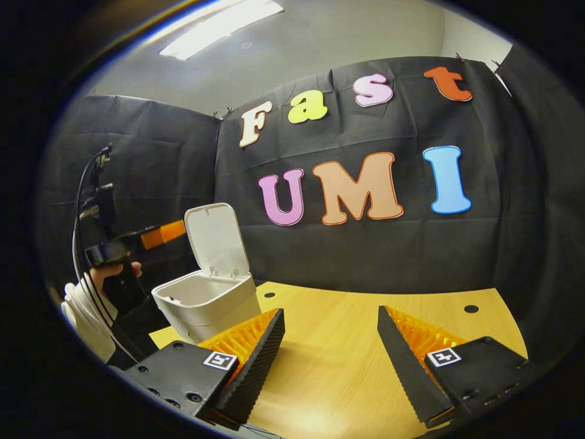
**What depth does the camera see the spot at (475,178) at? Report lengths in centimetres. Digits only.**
48.9

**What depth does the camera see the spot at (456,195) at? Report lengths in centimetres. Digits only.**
54.2

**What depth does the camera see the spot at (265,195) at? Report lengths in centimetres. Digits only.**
106.4

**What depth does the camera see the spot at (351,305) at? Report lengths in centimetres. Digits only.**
62.2

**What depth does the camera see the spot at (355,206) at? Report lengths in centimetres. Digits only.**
77.9

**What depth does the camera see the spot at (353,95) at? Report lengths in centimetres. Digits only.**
79.8

